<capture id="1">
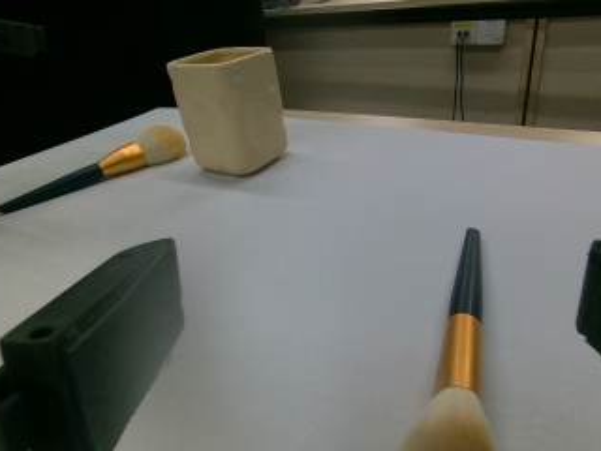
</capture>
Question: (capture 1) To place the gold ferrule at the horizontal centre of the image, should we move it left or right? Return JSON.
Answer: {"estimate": "left"}

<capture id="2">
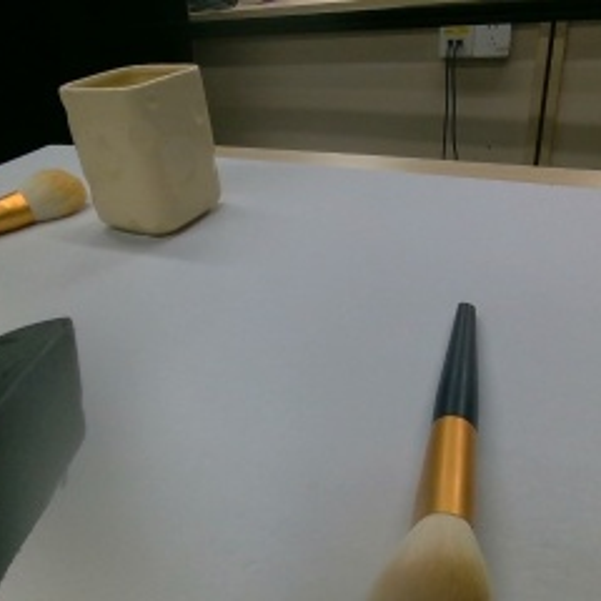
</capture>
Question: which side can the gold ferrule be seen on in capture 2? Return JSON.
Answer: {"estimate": "right"}

